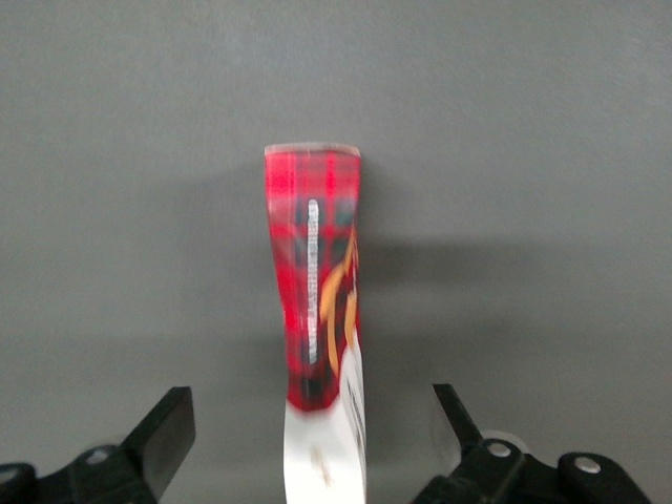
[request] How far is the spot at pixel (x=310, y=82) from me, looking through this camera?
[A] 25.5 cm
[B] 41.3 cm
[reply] [A] 25.5 cm
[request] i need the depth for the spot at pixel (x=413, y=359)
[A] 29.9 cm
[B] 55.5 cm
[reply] [A] 29.9 cm
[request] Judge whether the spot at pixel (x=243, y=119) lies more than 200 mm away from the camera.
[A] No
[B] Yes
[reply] [B] Yes
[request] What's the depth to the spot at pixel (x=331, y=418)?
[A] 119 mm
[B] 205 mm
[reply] [B] 205 mm
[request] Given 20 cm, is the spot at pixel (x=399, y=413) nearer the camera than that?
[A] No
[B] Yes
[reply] [A] No
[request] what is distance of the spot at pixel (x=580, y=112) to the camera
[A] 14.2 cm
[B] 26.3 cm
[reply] [B] 26.3 cm
